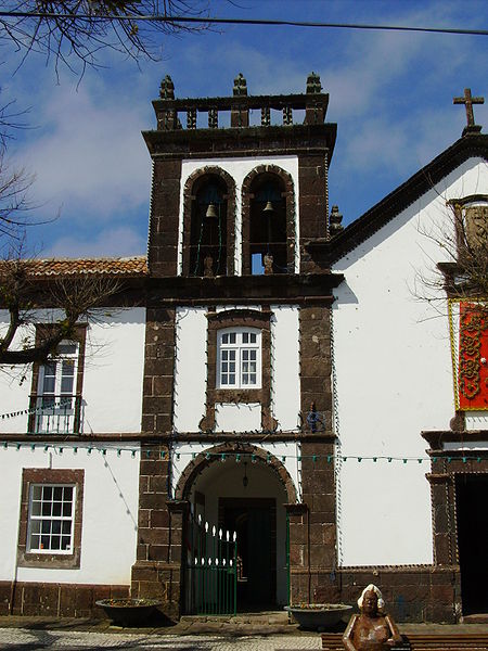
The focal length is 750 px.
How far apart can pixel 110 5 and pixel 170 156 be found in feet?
37.3

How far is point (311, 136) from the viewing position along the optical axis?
17109mm

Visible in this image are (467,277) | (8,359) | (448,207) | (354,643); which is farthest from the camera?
(448,207)

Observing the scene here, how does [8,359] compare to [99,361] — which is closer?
[8,359]

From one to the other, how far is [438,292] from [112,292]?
6919 millimetres

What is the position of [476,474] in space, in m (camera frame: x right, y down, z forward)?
(4.63, 2.97, 14.99)

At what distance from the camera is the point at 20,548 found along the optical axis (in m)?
15.6

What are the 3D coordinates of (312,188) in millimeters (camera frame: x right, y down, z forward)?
(1542, -3072, 16859)

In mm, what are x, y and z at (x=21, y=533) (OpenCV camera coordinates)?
(-4628, 4313, 15633)

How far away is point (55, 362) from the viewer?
47.4 feet

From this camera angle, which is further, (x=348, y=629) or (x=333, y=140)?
(x=333, y=140)

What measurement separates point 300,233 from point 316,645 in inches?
330

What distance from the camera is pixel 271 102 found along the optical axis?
57.2 ft

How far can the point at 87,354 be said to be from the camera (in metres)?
16.5

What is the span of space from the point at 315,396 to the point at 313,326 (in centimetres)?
152

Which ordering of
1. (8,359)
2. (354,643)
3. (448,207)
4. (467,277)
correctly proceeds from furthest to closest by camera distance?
(448,207), (467,277), (8,359), (354,643)

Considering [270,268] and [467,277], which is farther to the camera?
[270,268]

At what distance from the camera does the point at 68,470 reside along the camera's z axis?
1581 centimetres

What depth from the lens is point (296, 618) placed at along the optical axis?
14148 millimetres

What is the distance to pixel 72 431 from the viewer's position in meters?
16.0

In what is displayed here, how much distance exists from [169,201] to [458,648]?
11.0 meters

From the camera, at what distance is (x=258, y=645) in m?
12.7

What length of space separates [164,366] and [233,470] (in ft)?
11.6
